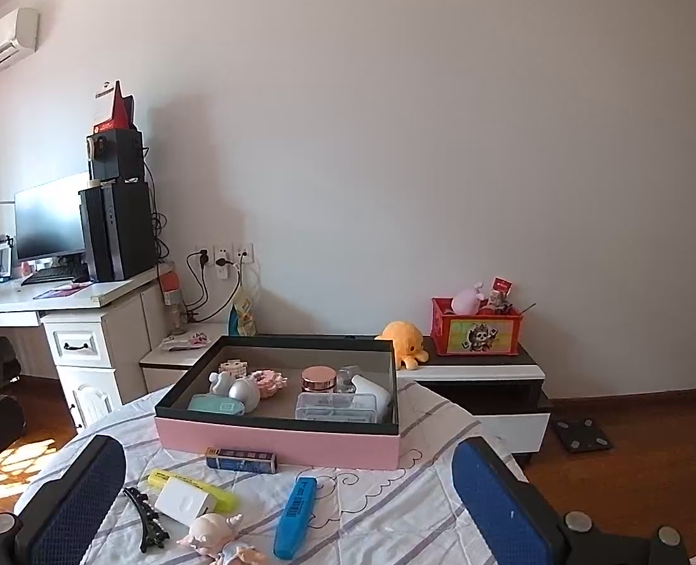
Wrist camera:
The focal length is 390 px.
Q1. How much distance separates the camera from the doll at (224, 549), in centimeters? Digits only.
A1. 25.4

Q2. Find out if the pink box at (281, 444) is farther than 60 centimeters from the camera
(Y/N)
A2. N

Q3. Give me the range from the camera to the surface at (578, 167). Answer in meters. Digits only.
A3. 1.464

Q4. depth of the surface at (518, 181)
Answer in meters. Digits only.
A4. 1.493

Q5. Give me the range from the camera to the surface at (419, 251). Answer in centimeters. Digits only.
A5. 156.8

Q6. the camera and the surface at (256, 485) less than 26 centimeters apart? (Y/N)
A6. N

